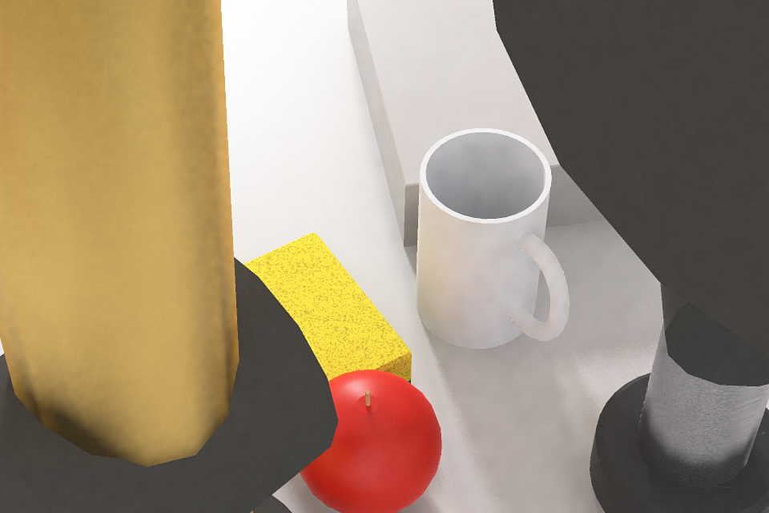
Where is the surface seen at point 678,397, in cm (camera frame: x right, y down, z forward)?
(13.7, 6.6, 70.6)

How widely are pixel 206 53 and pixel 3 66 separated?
0.191 feet

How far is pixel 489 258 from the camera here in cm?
79.2

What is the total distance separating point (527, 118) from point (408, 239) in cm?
10.0

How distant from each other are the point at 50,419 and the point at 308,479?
23.7 cm

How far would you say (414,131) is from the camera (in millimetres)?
887

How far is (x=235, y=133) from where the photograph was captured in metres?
0.961

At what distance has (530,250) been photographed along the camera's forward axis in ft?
2.563

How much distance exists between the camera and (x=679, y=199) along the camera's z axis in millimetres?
228

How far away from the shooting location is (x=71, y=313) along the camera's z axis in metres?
0.477

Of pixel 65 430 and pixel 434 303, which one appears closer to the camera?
pixel 65 430

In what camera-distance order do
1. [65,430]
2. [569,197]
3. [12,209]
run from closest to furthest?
1. [12,209]
2. [65,430]
3. [569,197]

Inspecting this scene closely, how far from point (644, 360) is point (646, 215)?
2.043ft

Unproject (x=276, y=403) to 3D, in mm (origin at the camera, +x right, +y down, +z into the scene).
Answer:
(-41, 56, 582)

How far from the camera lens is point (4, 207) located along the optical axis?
1.457 feet

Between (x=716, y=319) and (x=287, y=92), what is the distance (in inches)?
30.15

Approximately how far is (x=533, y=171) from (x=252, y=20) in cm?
29.9

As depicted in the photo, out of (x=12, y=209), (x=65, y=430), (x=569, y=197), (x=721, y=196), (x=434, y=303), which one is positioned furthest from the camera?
(x=569, y=197)

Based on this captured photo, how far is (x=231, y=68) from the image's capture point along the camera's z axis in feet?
3.281

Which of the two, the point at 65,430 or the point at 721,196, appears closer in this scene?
the point at 721,196

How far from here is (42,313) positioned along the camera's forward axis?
0.482 metres

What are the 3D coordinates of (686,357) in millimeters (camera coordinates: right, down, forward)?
(129, 43, 652)
